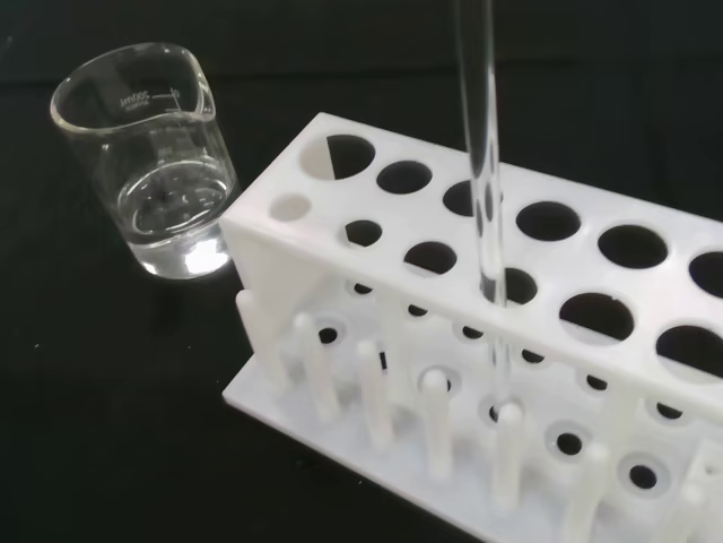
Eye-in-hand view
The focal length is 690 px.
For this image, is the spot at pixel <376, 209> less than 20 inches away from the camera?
yes

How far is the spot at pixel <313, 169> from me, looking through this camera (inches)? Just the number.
11.1

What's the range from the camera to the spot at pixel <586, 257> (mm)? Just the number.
224

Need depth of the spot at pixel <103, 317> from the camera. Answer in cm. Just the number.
35.2

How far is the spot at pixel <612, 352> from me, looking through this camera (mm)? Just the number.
200

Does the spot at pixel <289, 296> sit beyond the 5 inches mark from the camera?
yes

